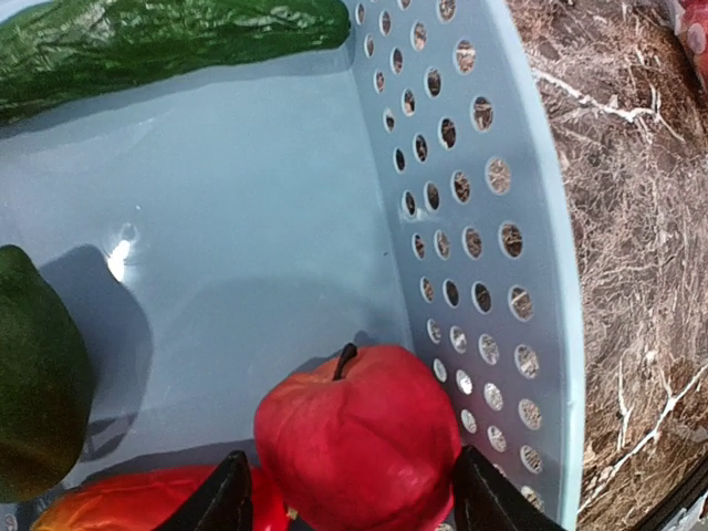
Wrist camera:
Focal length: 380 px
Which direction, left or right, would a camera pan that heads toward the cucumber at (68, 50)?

left

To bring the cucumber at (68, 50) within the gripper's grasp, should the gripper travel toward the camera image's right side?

no

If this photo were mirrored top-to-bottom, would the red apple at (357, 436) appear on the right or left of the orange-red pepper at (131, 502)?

right

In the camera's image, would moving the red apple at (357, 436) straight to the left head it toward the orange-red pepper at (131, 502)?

yes

